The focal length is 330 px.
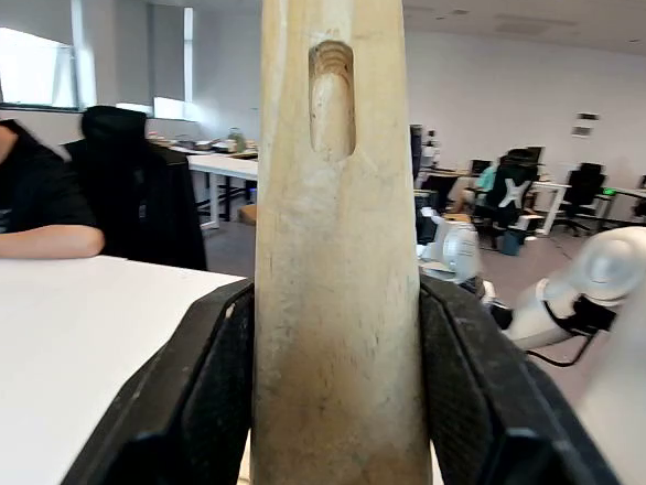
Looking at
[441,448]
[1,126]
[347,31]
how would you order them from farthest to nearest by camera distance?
[1,126], [347,31], [441,448]

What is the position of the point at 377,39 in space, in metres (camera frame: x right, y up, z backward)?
(0.014, 0.053, -0.090)

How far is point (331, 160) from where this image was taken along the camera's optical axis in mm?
86

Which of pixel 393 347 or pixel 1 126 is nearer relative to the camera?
pixel 393 347

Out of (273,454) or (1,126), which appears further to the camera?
(1,126)

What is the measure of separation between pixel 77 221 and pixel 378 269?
3.206 feet

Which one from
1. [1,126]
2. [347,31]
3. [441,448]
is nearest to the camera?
[441,448]

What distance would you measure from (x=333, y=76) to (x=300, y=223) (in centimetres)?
4.0

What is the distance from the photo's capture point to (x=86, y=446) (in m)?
0.05

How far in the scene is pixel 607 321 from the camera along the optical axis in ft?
1.24

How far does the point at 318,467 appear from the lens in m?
0.07

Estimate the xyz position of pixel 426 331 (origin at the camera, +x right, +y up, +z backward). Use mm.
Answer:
(24, -21, -76)

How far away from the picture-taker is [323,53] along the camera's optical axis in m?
0.09

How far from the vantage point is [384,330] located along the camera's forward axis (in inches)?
2.93

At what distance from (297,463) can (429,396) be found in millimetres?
32

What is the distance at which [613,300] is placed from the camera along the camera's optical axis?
353mm

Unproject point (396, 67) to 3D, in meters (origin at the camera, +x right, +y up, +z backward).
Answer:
(0.019, 0.045, -0.090)

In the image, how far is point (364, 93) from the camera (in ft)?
0.28

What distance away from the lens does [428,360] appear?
0.241 ft

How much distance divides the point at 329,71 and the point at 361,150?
0.02m

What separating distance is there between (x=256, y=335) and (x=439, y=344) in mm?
41

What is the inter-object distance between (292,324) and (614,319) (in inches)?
17.63
